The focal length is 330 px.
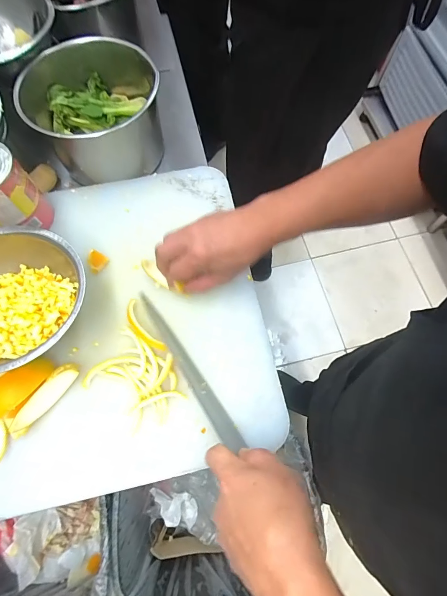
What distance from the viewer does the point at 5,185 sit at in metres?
0.35

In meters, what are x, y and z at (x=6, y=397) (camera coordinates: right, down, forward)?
(-0.231, 0.106, 0.347)

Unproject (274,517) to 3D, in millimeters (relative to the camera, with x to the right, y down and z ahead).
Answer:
(37, 160, 237)

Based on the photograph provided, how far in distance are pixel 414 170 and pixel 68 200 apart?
1.385ft

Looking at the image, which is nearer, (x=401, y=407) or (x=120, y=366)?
(x=401, y=407)

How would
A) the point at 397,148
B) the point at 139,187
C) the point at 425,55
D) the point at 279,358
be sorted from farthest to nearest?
the point at 425,55
the point at 279,358
the point at 139,187
the point at 397,148

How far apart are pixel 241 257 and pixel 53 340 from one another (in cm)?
21.1

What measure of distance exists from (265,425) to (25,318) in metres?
0.30

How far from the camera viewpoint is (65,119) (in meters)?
0.46

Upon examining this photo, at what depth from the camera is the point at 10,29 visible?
458 mm

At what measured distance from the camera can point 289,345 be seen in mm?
1263

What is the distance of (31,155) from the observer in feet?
1.63

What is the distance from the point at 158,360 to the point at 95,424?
0.10 meters

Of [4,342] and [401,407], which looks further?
[4,342]

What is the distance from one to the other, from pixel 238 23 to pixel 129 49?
0.28 metres

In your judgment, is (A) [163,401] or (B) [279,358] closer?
(A) [163,401]

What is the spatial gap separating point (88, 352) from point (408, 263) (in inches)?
51.86

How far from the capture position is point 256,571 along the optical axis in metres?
0.23

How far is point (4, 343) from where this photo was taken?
0.36 meters

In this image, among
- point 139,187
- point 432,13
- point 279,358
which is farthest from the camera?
point 279,358

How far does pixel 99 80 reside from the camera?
1.569ft

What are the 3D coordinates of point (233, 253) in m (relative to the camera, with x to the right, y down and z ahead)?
(0.011, -0.048, 0.347)

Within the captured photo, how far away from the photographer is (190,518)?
30.86 inches
